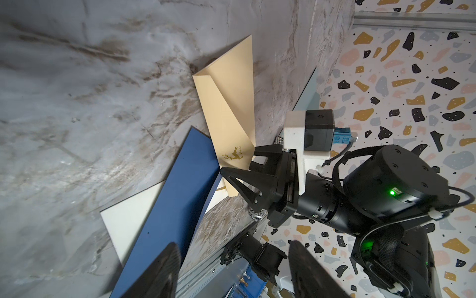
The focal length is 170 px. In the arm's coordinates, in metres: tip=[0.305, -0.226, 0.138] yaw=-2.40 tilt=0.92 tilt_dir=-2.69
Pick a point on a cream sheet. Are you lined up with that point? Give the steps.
Cream sheet: at (129, 216)
Spot straight below the gripper: (129, 156)
Gap right in the picture ≈ -0.026 m
Gap up in the picture ≈ -0.063 m
Picture right, in the arm's axes = (cos(yaw), sin(yaw)) = (cos(-2.40), sin(-2.40)) = (-0.737, -0.675)
Picture up, in the arm's axes = (-sin(yaw), cos(yaw)) = (0.675, -0.737)
Move = gap right * picture right + gap up * picture up = -0.026 * (-0.737, -0.675) + (-0.063) * (0.675, -0.737) = (-0.023, 0.064) m
Target = tip + move = (0.305, -0.226) + (-0.023, 0.064) = (0.282, -0.162) m
Length of the move = sqrt((-0.023)^2 + 0.064^2) = 0.068 m
Lined up (within 0.02 m)? 0.068 >= 0.02, so no
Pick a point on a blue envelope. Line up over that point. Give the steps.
Blue envelope: at (167, 219)
Spot straight below the gripper: (129, 156)
Gap right in the picture ≈ 0.005 m
Gap up in the picture ≈ -0.104 m
Picture right, in the arm's axes = (cos(yaw), sin(yaw)) = (cos(-2.40), sin(-2.40)) = (-0.737, -0.675)
Picture up, in the arm's axes = (-sin(yaw), cos(yaw)) = (0.675, -0.737)
Move = gap right * picture right + gap up * picture up = 0.005 * (-0.737, -0.675) + (-0.104) * (0.675, -0.737) = (-0.074, 0.073) m
Target = tip + move = (0.305, -0.226) + (-0.074, 0.073) = (0.231, -0.153) m
Length of the move = sqrt((-0.074)^2 + 0.073^2) = 0.104 m
Lined up to begin with (within 0.02 m)? 0.104 >= 0.02, so no
